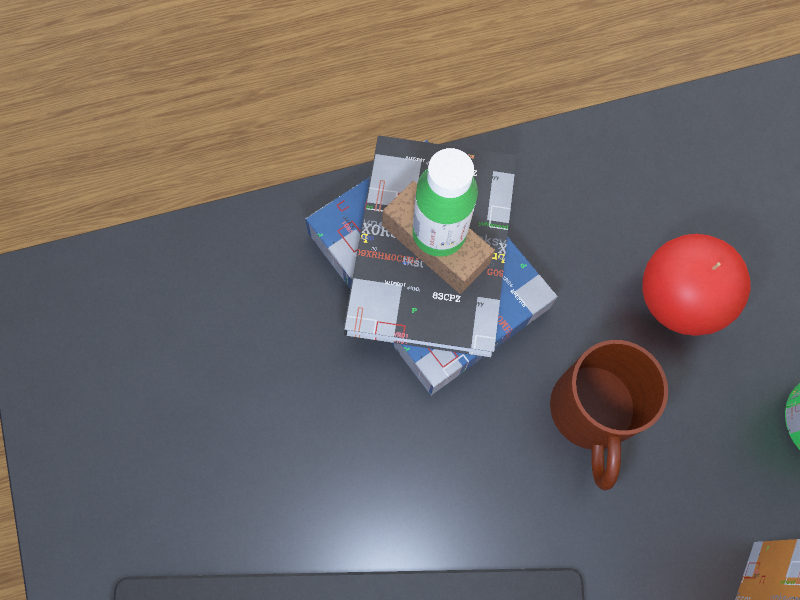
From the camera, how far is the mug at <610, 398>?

26.7 in

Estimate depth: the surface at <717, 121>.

30.2 in

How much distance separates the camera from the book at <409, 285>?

25.7 in

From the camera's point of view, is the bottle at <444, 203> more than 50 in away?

no

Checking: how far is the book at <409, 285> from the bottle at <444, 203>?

4.7 in

